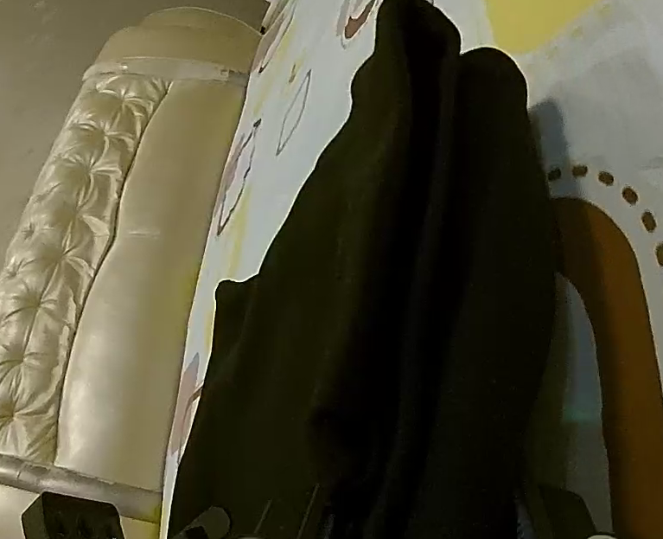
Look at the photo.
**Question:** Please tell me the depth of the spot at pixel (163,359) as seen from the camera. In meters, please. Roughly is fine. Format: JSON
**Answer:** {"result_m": 1.17}

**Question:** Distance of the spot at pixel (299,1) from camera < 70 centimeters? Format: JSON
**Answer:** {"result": false}

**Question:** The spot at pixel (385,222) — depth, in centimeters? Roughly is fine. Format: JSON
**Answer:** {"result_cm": 12}

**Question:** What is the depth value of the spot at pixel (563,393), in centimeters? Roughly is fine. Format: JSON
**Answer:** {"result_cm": 13}

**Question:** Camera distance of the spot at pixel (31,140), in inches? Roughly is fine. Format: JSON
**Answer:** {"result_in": 65}

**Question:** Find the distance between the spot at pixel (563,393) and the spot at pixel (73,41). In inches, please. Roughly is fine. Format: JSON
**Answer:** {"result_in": 93}

